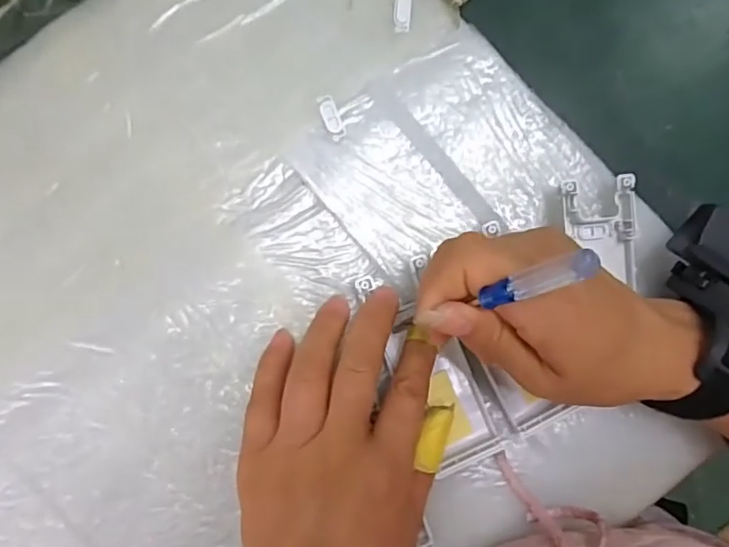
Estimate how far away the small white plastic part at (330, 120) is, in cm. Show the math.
Edges: (323, 97), (338, 140)
True size ≈ 2.3 cm
Size in the image = √((338 − 323)² + (140 − 97)²) = 46 px
Focal length ≈ 590 px
Distance from the camera = focal length × true size ÷ size in the image = 590 × 2.3 ÷ 46 = 29.5 cm
